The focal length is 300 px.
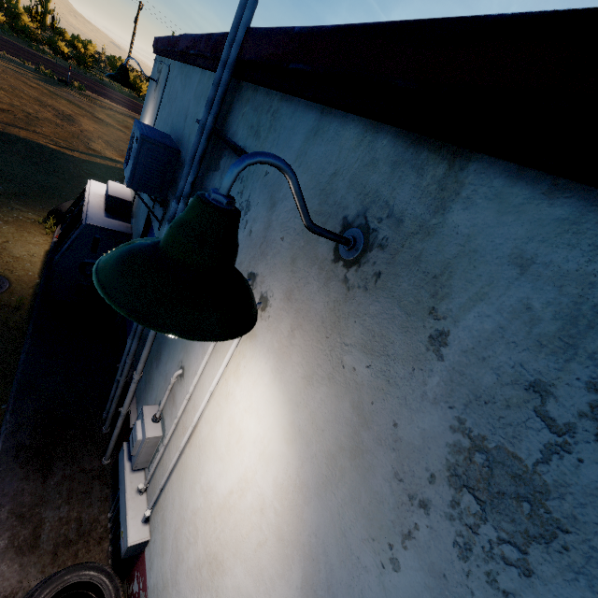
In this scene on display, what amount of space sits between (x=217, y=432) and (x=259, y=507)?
50 cm

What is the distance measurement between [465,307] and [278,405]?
841 millimetres

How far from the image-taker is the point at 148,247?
2.60ft

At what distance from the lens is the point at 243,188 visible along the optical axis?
1.86 metres

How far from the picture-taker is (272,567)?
1.15 meters

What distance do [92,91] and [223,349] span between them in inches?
1217

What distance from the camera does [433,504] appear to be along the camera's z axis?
2.43 feet

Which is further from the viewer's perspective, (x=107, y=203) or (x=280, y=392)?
(x=107, y=203)

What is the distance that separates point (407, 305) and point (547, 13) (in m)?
0.70

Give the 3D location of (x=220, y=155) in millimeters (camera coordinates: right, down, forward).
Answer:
(-599, -1088, 2268)

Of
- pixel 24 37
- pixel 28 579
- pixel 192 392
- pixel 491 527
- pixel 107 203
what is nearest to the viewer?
pixel 491 527

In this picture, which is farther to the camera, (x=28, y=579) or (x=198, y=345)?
(x=28, y=579)

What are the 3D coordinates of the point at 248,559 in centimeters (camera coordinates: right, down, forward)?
(-22, 111, 128)

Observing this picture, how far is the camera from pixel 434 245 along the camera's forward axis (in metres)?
0.84

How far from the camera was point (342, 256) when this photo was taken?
1099mm

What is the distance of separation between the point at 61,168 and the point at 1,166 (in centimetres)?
185

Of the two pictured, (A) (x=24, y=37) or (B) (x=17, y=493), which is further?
(A) (x=24, y=37)

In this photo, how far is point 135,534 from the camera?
218 centimetres

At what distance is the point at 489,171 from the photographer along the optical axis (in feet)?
2.47

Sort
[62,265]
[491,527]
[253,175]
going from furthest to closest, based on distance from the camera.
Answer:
1. [62,265]
2. [253,175]
3. [491,527]

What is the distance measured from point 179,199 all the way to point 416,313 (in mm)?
2406

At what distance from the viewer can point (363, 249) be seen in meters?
1.03

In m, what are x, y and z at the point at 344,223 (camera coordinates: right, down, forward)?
(0.17, -0.28, 1.13)
